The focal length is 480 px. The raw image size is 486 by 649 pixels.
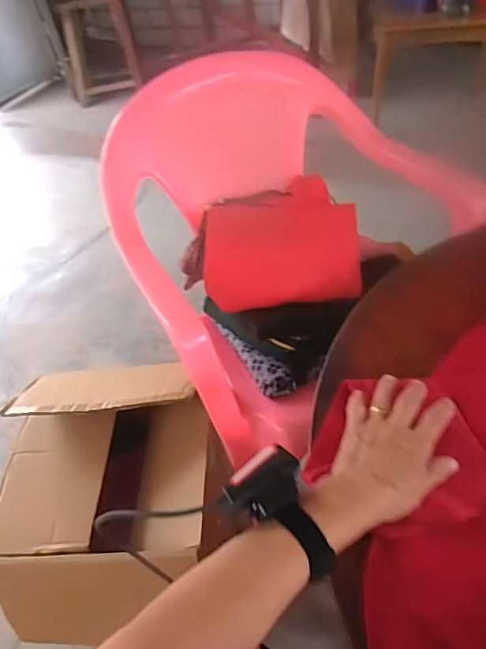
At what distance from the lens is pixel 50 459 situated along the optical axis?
2.447 feet

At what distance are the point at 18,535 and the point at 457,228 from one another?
80.5cm

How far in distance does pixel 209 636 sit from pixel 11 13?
2.732 meters

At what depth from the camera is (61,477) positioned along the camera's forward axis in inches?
29.03

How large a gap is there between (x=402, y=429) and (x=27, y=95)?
8.513 ft

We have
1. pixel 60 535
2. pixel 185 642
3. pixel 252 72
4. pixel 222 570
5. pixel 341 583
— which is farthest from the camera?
pixel 252 72

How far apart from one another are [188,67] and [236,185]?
203 millimetres

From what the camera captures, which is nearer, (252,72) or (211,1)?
(252,72)

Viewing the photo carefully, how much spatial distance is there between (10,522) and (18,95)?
233.2 cm

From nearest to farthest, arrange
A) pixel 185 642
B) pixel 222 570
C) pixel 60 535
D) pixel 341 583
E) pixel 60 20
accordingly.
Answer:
pixel 185 642, pixel 222 570, pixel 341 583, pixel 60 535, pixel 60 20

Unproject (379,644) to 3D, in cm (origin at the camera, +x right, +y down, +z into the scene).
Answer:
(10.6, 24.8, 37.3)

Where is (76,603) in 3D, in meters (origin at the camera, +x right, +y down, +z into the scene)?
(-0.232, 0.387, 0.670)

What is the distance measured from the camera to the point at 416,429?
1.444ft

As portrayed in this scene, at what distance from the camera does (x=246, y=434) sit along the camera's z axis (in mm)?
701

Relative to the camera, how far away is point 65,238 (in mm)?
1771

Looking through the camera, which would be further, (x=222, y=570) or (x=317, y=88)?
(x=317, y=88)

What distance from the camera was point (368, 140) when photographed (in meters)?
0.837

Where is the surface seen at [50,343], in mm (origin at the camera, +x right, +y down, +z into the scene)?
(-553, 56, 1389)

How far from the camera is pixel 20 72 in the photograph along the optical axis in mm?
2349

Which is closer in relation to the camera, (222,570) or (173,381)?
(222,570)

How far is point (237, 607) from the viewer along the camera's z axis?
31.5cm

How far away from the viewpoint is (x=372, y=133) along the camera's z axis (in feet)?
2.736

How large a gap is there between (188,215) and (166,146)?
0.389ft
